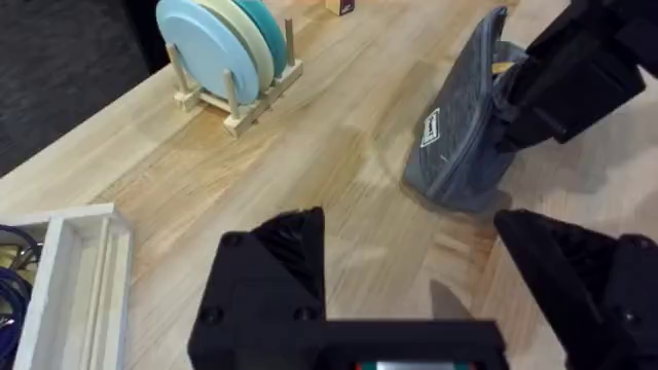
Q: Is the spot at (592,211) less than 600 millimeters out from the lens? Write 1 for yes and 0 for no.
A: 1
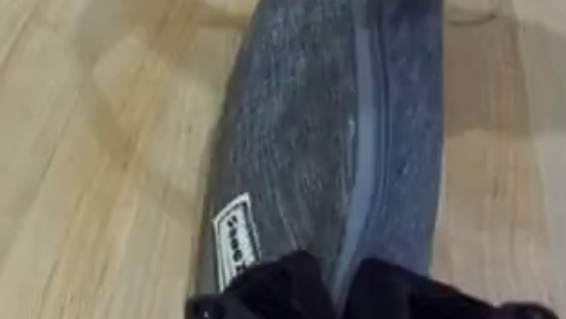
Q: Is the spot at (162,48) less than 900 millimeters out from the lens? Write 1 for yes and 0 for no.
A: 1
